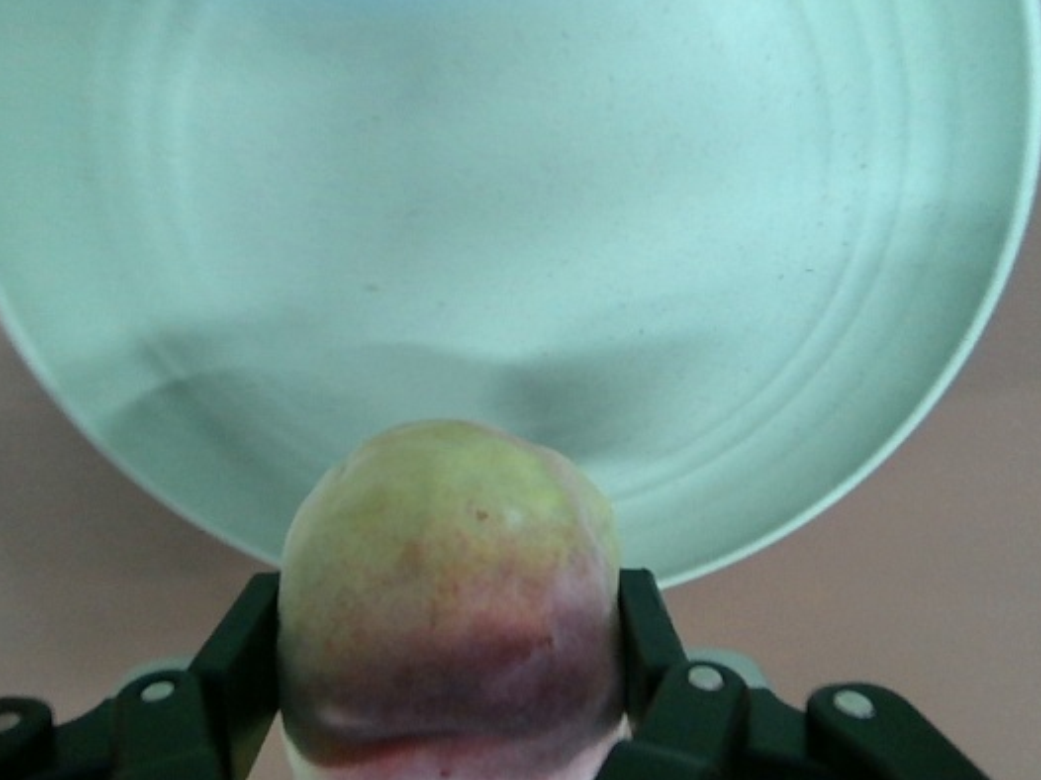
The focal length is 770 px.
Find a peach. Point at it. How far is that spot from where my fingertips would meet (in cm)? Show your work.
Where the fingertips would meet: pixel (453, 606), depth ≈ 16.4 cm
Peach: pixel (448, 583), depth ≈ 12.9 cm
Forward = object depth - fingertip depth = 12.9 - 16.4 = -3.5 cm
Right of the fingertips ≈ 0.1 cm
Down from the fingertips ≈ -1.7 cm
Straight-line distance = √(forward² + right² + down²) = √((-3.5)² + 0.1² + (-1.7)²) = 3.9 cm
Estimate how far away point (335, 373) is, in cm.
20.7
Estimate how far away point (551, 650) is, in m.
0.129
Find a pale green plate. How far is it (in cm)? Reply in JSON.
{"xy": [624, 157], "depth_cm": 17.7}
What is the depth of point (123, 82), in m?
0.168
